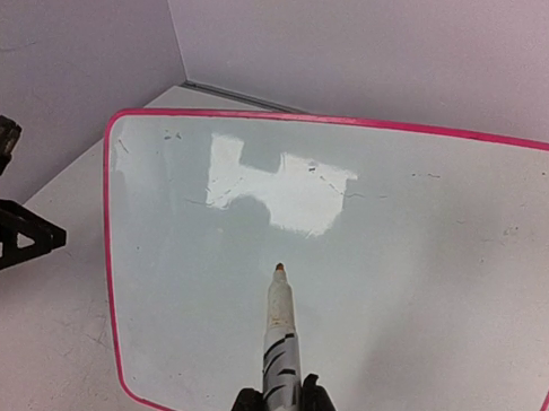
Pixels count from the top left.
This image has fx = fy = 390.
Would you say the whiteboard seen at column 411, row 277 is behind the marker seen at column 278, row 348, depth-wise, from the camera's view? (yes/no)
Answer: yes
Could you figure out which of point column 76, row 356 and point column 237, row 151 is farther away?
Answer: point column 76, row 356
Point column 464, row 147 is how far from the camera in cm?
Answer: 23.9cm
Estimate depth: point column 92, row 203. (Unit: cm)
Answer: 63.1cm
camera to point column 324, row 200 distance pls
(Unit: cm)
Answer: 27.0cm
